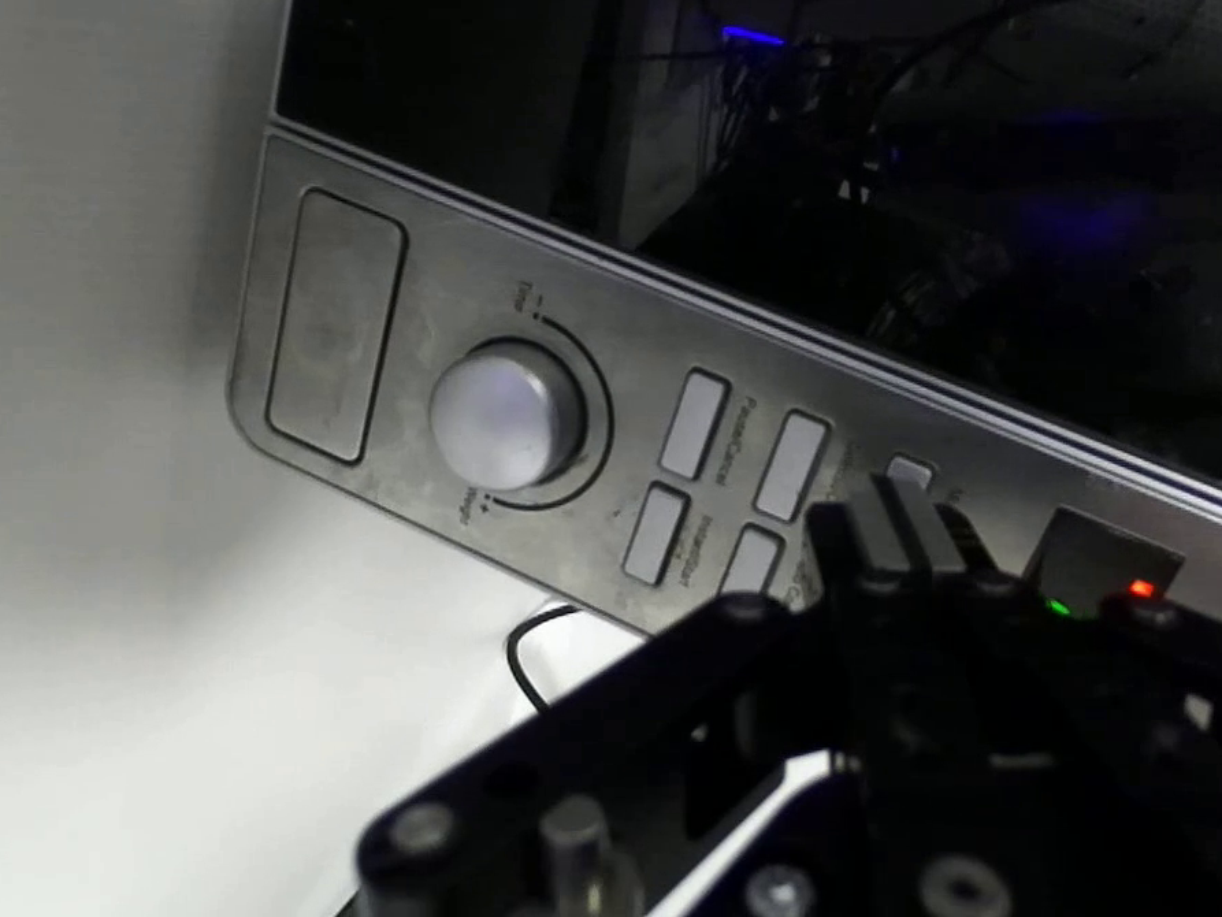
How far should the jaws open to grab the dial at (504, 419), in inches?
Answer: 1.3 inches.
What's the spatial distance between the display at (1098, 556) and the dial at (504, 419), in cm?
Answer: 12.0 centimeters.
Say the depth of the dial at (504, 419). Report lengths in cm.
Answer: 20.8 centimeters.
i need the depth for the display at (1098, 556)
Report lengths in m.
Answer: 0.187 meters.
